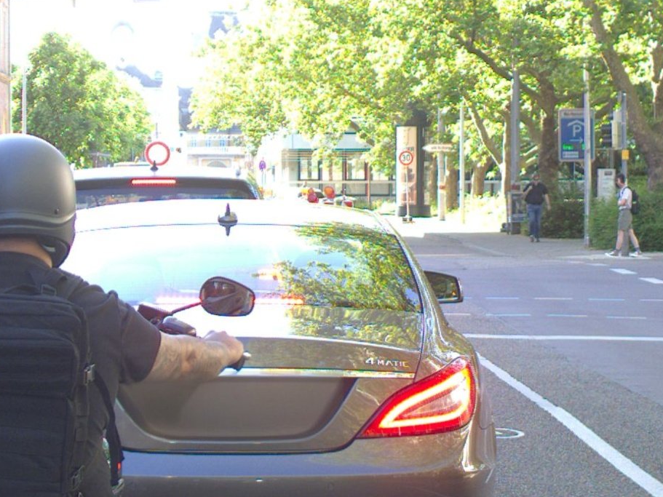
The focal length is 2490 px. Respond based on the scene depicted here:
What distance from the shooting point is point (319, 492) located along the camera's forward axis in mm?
7869

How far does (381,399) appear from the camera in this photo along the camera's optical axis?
26.2 ft

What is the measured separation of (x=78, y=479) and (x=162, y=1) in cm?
4736

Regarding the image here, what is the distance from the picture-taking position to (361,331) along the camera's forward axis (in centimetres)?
829

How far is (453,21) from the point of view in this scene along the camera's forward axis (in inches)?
2822

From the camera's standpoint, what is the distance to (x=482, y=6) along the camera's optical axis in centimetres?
7194

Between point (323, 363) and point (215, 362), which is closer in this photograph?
point (215, 362)

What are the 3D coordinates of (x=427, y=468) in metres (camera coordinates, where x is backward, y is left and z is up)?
(-8.02, -0.31, -0.70)

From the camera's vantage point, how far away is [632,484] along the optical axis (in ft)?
41.7

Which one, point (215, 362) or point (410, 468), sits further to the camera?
point (410, 468)

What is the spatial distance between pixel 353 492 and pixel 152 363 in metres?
2.81

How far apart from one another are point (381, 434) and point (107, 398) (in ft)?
10.3

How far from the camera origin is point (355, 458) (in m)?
7.94

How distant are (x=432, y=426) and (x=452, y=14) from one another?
214ft

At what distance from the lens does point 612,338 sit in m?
24.9

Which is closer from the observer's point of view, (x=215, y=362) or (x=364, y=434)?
(x=215, y=362)

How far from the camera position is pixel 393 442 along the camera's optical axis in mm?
8004

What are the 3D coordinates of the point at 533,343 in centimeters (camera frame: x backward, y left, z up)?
(-2381, -193, -90)

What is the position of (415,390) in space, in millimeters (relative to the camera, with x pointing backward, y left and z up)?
(-8047, -270, -454)

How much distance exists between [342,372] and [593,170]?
214ft

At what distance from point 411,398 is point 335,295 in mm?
759
